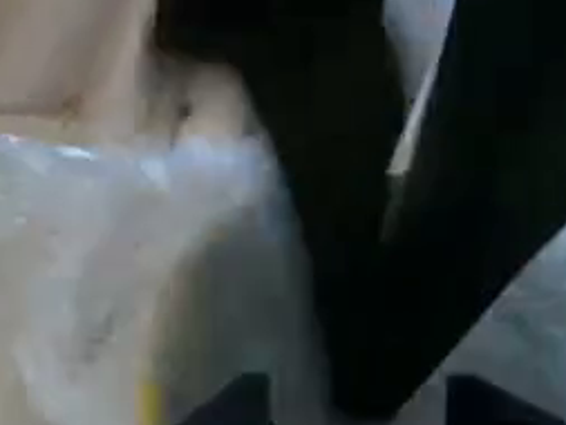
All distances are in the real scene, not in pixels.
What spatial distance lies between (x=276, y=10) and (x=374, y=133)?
0.02m

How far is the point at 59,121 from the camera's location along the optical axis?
29.1 cm

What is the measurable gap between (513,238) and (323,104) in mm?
40

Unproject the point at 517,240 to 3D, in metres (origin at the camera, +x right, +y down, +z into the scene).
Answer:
(0.039, 0.005, 0.120)

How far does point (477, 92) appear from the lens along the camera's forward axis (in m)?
0.10

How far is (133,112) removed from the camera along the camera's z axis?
299mm

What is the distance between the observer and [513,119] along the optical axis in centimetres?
10.7

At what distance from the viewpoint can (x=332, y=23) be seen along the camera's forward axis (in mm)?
98

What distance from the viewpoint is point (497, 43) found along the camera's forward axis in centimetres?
10.1

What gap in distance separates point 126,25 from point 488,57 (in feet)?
0.86

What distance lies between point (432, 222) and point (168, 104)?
20.5cm

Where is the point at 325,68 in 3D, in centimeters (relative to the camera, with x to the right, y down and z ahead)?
(0.6, -1.9, 10.2)

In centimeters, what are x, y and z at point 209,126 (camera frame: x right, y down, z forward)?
(-3.0, -3.4, 29.7)

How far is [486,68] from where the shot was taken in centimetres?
10.3

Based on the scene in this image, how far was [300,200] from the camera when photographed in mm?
116

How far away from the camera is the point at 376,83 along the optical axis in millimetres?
103
